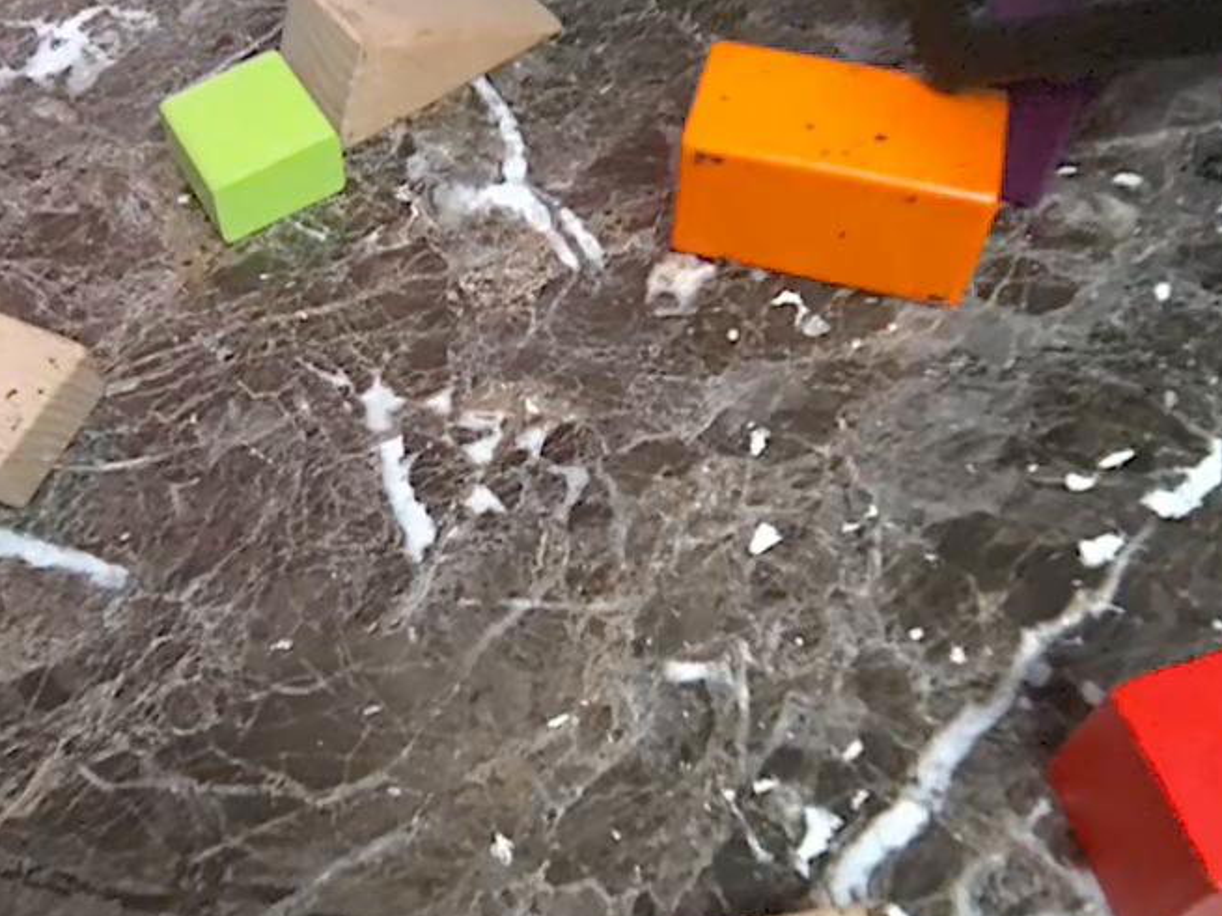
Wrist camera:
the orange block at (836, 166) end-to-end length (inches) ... 2
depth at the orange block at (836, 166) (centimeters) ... 23
